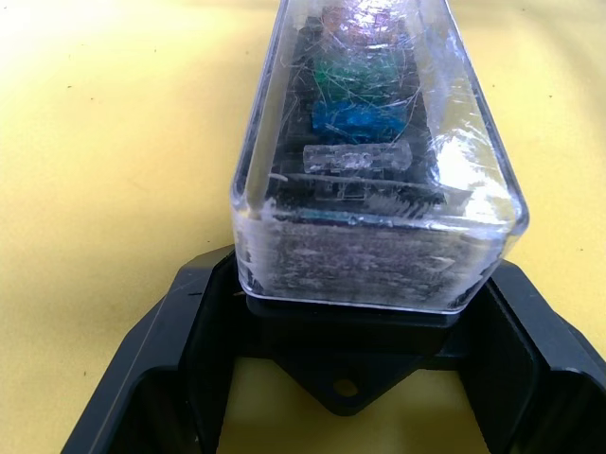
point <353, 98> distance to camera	77 millimetres
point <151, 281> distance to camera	96 millimetres
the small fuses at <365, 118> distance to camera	73 millimetres
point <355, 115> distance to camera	73 millimetres
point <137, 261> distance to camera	99 millimetres
